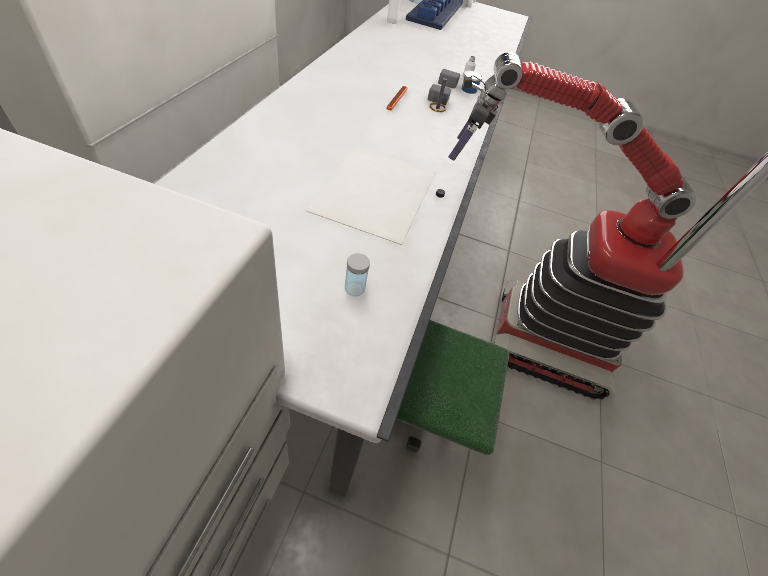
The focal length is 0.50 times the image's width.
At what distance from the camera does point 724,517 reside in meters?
1.753

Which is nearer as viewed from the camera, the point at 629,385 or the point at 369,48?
the point at 629,385

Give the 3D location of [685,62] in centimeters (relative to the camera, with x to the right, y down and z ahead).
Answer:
(280.0, -209.4, 369.8)

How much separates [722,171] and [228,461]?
16.137 feet

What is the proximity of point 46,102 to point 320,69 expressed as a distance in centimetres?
119.4

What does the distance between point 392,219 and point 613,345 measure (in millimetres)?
1218

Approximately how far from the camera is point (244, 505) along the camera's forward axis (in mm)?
1013

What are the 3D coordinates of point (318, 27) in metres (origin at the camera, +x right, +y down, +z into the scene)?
(-0.642, -2.554, 3.904)

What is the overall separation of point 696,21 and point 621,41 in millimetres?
563

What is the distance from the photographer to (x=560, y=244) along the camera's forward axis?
1.817 meters

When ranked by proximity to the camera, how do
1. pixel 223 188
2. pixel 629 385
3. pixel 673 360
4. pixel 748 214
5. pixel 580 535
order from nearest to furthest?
pixel 223 188 → pixel 580 535 → pixel 629 385 → pixel 673 360 → pixel 748 214

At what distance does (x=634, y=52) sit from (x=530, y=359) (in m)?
3.563

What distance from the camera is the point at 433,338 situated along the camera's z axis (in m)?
1.545

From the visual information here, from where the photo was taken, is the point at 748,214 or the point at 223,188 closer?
the point at 223,188

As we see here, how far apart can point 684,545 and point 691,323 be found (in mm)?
1357

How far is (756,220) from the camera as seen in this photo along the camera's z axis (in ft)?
11.024

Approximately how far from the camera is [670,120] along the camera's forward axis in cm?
406.0

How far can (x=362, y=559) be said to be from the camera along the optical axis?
1463 mm

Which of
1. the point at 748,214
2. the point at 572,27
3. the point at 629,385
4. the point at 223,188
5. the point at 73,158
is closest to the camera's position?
the point at 73,158

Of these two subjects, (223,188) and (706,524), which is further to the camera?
(706,524)

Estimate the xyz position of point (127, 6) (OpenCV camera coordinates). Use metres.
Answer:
(-0.853, -0.936, 1.324)

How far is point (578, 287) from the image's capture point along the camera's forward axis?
1663 mm

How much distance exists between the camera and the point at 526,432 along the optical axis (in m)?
1.868
